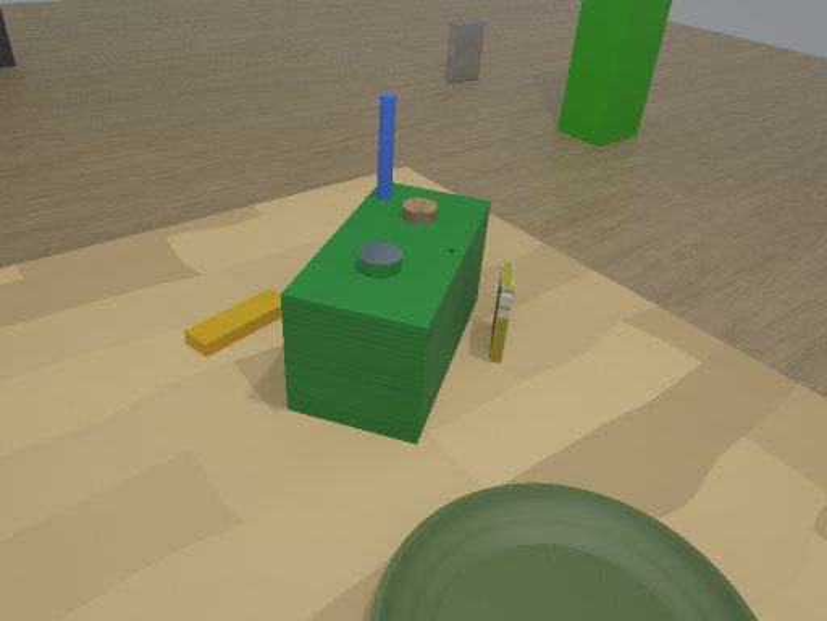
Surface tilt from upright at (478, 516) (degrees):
59 deg
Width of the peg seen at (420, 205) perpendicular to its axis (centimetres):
2.2 cm
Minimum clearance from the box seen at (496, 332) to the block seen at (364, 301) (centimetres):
1.7 cm
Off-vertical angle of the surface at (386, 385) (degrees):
0 deg
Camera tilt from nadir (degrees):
55 deg
